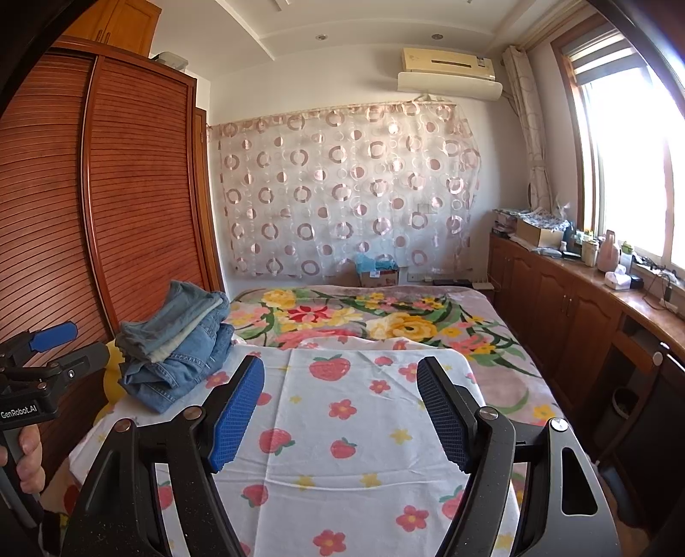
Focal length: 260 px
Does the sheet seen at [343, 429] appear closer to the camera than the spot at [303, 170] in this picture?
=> yes
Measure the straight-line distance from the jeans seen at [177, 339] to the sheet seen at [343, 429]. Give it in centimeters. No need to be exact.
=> 32
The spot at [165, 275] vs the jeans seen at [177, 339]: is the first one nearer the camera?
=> no
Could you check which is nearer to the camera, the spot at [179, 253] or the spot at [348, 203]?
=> spot at [179, 253]
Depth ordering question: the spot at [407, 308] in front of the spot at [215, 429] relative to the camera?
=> no
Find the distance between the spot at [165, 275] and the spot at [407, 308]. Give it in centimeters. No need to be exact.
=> 120
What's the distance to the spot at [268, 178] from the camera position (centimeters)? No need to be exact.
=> 204
